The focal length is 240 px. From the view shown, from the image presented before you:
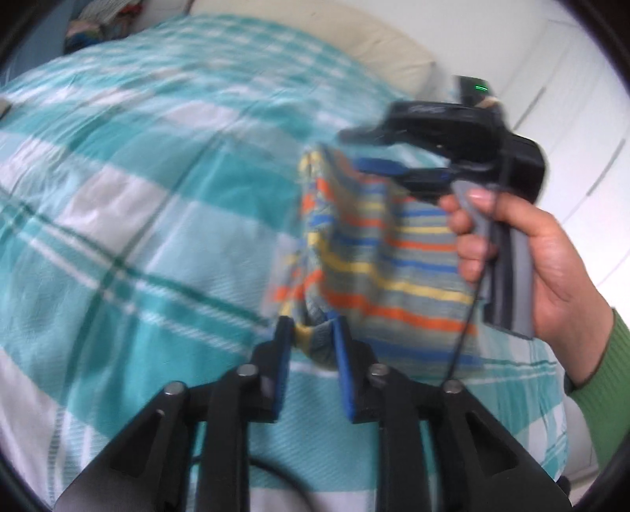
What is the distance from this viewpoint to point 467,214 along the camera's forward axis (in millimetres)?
139

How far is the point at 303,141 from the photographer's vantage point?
30.4 centimetres

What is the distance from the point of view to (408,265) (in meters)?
0.197

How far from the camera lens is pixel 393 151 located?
0.425 meters

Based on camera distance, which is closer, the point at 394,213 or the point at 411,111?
the point at 411,111

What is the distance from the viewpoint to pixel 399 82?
1.152m

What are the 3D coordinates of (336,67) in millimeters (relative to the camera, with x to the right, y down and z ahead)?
(132, -990, 947)

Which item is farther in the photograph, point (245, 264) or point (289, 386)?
point (245, 264)

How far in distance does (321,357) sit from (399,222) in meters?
0.154

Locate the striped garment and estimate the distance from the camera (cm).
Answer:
(386, 256), 19.7 cm

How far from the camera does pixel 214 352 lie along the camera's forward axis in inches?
4.55

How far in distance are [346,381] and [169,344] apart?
92 mm

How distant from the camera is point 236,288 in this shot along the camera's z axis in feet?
0.470

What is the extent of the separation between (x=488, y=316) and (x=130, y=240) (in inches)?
9.22

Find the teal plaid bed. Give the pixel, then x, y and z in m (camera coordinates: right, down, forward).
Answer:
(138, 197), at (-0.133, -0.049, 0.148)

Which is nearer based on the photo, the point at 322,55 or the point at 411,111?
the point at 411,111

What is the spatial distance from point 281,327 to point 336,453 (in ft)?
0.262

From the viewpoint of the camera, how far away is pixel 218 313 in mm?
130

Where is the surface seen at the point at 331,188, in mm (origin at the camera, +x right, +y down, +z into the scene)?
(18, -64, 208)
